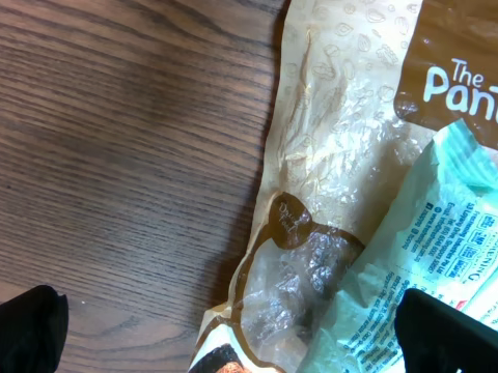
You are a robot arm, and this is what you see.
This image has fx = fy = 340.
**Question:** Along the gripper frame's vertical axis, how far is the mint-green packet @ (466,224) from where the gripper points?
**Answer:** Up by 0.024 m

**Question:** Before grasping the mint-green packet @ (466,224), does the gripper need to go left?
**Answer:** No

